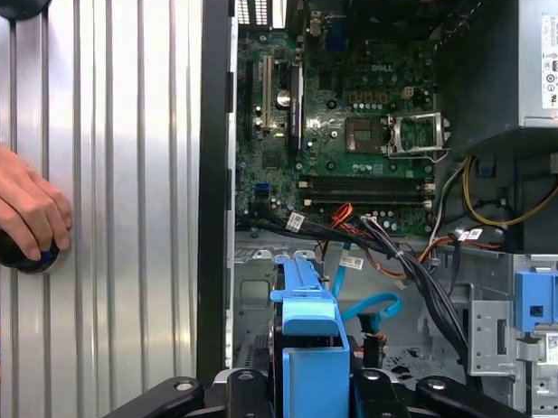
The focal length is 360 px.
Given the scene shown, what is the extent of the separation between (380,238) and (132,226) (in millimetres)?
295

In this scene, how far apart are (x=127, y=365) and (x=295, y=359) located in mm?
408

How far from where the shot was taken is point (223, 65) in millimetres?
273

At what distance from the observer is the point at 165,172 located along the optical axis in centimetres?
44.6

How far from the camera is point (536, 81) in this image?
0.296 meters

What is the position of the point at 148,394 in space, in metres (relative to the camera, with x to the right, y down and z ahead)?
(-0.037, 0.053, 0.100)

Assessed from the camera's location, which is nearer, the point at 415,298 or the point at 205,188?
the point at 205,188

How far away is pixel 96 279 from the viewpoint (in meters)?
0.440

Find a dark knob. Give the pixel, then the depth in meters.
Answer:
[19, 255], 0.389 meters

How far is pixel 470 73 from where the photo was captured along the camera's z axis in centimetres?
37.0

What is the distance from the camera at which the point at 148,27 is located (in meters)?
0.451

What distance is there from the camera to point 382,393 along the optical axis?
3.95 inches

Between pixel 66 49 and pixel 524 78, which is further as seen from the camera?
pixel 66 49

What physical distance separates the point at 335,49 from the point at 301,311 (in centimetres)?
39.5

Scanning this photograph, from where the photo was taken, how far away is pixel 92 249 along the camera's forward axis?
0.441 m

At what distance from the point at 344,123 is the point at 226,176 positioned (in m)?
0.213

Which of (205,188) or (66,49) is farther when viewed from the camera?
(66,49)

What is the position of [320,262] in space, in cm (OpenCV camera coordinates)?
(4.4, 5.6, 37.9)
